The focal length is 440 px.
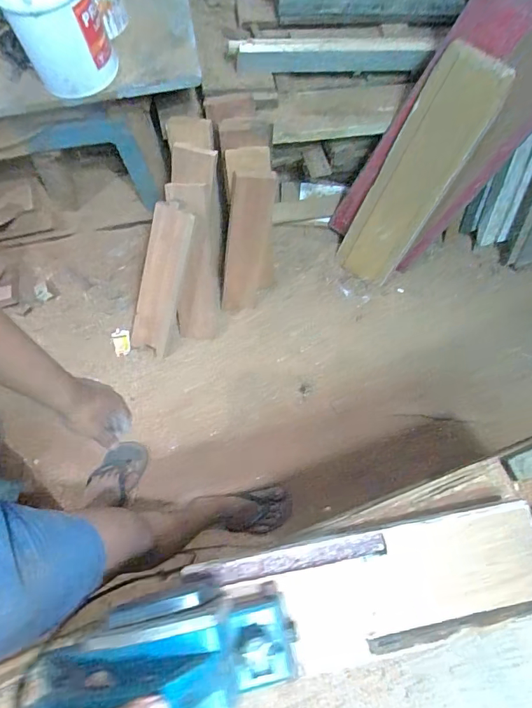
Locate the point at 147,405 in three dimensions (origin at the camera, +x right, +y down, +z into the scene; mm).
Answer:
(-354, 155, 1310)

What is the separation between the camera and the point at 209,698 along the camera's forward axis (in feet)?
1.364

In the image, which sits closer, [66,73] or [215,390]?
[66,73]

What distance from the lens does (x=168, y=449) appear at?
49.50 inches

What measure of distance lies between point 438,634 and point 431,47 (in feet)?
4.148

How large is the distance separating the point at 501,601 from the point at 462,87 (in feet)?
3.471

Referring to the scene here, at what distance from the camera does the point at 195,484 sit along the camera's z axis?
1.206 m

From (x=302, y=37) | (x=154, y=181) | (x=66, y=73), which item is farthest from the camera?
(x=154, y=181)

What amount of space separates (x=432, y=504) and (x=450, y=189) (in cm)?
92.0

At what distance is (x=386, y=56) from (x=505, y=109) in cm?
33.5

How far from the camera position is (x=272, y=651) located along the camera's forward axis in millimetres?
447

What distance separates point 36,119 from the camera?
1063 millimetres

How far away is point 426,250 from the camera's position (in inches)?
56.57

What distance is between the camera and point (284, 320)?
137.3cm

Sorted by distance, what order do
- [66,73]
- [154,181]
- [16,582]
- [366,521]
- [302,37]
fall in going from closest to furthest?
[16,582], [366,521], [66,73], [302,37], [154,181]

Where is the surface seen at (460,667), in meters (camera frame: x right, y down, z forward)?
(0.252, 0.406, 0.569)

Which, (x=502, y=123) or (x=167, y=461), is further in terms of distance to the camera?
(x=167, y=461)

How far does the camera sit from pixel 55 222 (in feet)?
4.543

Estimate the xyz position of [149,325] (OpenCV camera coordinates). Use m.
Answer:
(-0.349, -0.085, 1.313)

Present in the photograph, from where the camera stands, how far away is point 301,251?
1421mm

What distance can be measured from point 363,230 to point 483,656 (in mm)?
1076

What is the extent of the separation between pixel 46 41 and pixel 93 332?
2.458 ft
